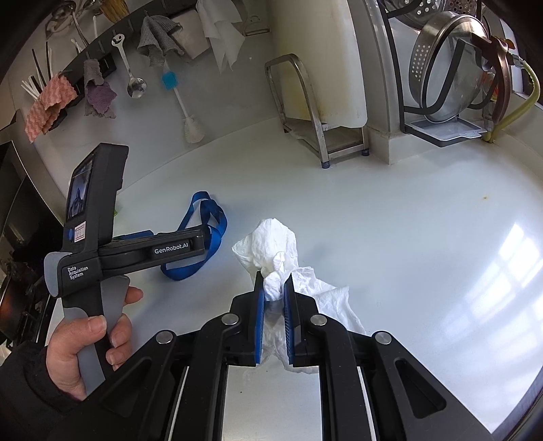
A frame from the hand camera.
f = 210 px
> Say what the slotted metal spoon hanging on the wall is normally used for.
lifting food out of liquid
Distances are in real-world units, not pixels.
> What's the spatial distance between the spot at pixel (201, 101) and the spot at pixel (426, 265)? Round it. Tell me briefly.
roughly 19 in
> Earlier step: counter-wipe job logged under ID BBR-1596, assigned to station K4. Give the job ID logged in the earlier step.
BBR-1596
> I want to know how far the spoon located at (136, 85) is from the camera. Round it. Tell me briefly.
Depth: 11 in.
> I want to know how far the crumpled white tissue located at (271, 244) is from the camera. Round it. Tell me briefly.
Somewhere near 5 in.
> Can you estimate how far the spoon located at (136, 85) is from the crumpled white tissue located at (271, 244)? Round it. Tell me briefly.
About 17 in, straight-line.
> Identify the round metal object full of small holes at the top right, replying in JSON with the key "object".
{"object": "colander"}
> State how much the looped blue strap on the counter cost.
I can't tell what the strap cost from a photo.
